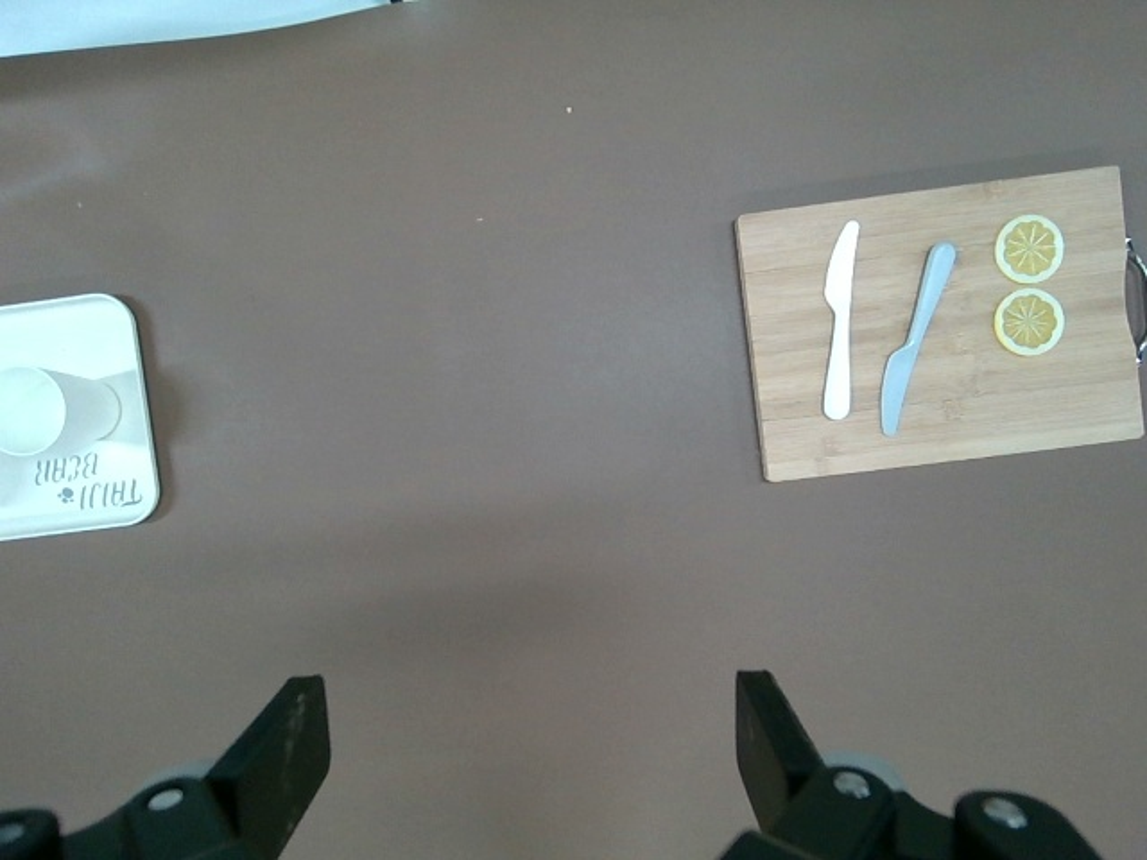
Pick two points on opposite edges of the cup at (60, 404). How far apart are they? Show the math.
True size ≈ 6.9 cm
Opposite edges: (60, 373), (60, 454)
Size in pixels = 454 - 373 = 81 px
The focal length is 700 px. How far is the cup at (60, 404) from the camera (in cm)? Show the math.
Depth = focal length * true size / size in pixels = 700 * 6.9 / 81 = 59.6 cm
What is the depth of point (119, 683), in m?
0.67
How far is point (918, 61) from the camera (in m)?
0.61
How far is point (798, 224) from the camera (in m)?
0.61
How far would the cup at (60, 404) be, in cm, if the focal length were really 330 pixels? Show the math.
Depth = focal length * true size / size in pixels = 330 * 6.9 / 81 = 28.1 cm
